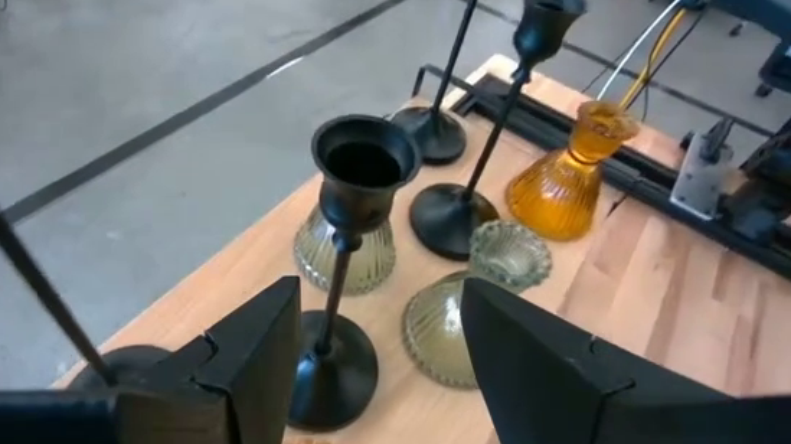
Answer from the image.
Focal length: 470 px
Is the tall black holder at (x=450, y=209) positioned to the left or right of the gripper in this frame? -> My answer: right.
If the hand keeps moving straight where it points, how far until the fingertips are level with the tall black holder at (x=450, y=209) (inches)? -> The tall black holder at (x=450, y=209) is 8.9 in ahead.
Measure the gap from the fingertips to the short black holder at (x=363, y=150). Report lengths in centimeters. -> Something like 5.6 cm.
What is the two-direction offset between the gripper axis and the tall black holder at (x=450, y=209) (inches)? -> The alignment correction needed for the tall black holder at (x=450, y=209) in the gripper's own frame is 2.7 in right and 2.3 in down.
